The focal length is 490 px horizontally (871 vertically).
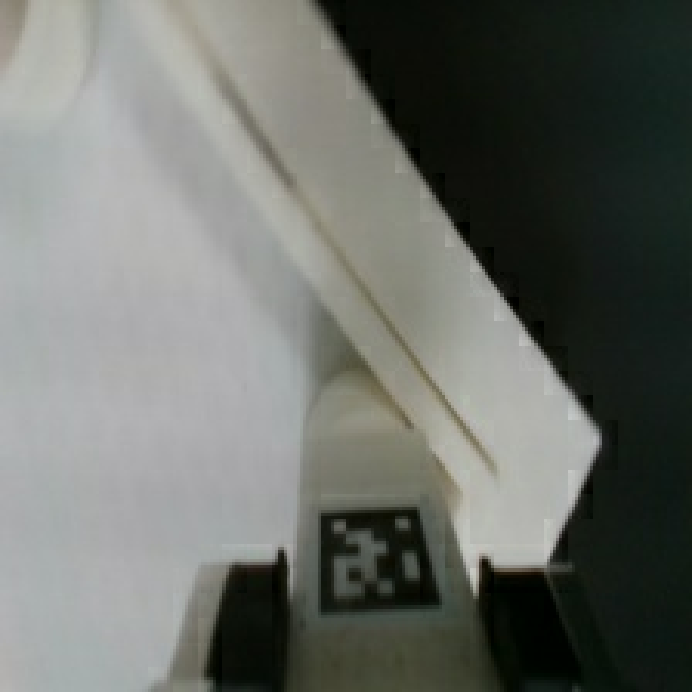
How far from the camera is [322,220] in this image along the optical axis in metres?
0.117

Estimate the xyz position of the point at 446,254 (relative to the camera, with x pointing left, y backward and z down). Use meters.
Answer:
(-0.023, -0.119, -0.012)

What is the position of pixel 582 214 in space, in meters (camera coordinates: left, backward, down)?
(-0.070, -0.148, -0.021)

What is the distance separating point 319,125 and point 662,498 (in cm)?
13.1

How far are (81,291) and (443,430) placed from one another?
10.4 cm

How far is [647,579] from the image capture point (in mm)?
162

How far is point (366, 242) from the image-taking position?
118mm

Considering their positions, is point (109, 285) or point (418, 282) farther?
point (109, 285)

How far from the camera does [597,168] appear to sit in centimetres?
14.7

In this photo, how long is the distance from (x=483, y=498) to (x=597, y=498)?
5.5 centimetres

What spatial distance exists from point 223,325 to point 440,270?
6.4 cm

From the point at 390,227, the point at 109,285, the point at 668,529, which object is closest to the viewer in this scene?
the point at 390,227

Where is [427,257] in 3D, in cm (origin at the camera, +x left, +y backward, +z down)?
(-1.9, -11.9, -1.1)

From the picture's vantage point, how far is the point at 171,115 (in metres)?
0.136

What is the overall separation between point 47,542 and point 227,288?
0.229 feet

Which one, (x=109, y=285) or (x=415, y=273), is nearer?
(x=415, y=273)

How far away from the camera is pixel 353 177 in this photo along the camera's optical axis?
0.380 ft

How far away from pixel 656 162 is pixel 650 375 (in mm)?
37

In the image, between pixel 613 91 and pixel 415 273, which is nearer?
pixel 415 273

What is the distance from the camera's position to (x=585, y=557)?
160 mm

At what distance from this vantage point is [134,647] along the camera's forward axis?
0.152 metres

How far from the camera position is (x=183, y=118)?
13.6 centimetres

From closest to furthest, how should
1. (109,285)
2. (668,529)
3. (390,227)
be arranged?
(390,227) → (109,285) → (668,529)
